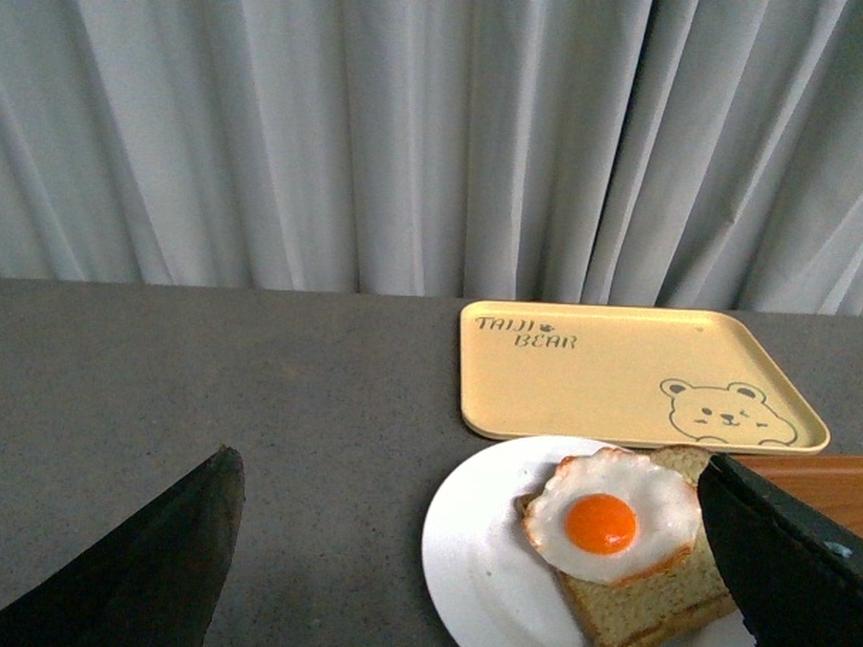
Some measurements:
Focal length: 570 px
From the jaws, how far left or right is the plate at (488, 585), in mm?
right: 37
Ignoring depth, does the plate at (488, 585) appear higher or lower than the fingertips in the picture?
lower
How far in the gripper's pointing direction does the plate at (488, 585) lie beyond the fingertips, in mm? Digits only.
154
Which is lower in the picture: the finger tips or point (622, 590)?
point (622, 590)
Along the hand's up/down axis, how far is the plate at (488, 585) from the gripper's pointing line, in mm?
down: 234
